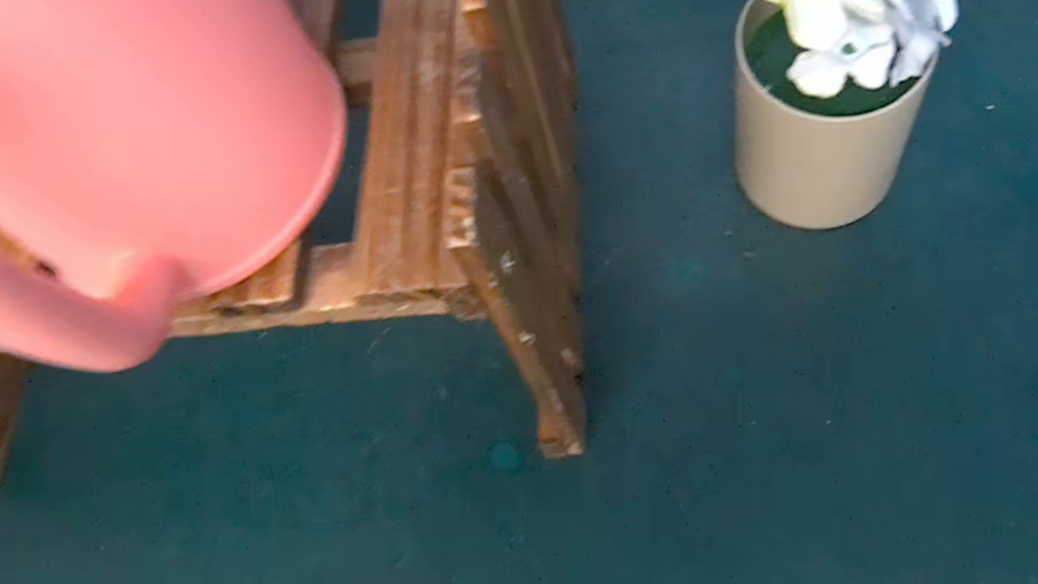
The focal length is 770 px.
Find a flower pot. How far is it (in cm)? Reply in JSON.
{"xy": [816, 164], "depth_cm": 34.3}
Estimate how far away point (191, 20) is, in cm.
16.9
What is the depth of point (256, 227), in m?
0.212
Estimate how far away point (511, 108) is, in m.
0.258
